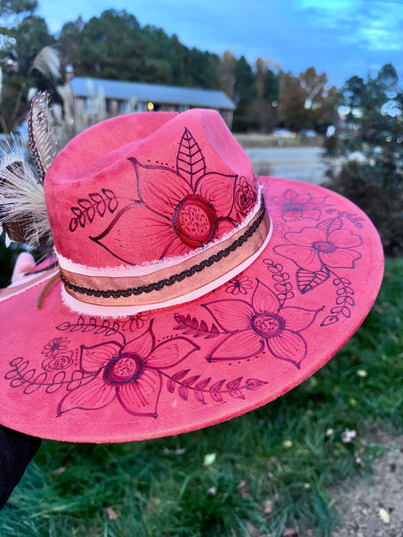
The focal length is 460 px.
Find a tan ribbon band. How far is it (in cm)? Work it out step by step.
Position in the image: (172, 274)
Opposite edges: (75, 298), (266, 238)
Size in pixels = √((266 − 75)² + (298 − 238)²) = 200 px
Real size ≈ 16.9 cm
Distance from the camera = focal length × real size / size in pixels = 460 × 16.9 / 200 = 38.9 cm
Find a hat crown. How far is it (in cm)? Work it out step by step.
Position in the image: (149, 189)
Opposite edges: (49, 214), (250, 164)
Size in pixels = √((250 − 49)² + (214 − 164)²) = 207 px
Real size ≈ 17.1 cm
Distance from the camera = focal length × real size / size in pixels = 460 × 17.1 / 207 = 38.0 cm
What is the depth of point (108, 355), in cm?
36.7
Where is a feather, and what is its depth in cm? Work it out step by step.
Position in the image: (40, 133)
Opposite edges: (38, 93), (42, 181)
Size in pixels = √((42 − 38)² + (181 − 93)²) = 88 px
Real size ≈ 8.5 cm
Distance from the camera = focal length × real size / size in pixels = 460 × 8.5 / 88 = 44.4 cm
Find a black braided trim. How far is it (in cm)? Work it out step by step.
Position in the image: (174, 276)
Opposite edges: (77, 292), (263, 217)
Size in pixels = √((263 − 77)² + (292 − 217)²) = 201 px
Real size ≈ 17.0 cm
Distance from the camera = focal length × real size / size in pixels = 460 × 17.0 / 201 = 38.9 cm
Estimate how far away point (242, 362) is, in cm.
34.2
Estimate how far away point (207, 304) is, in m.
0.39
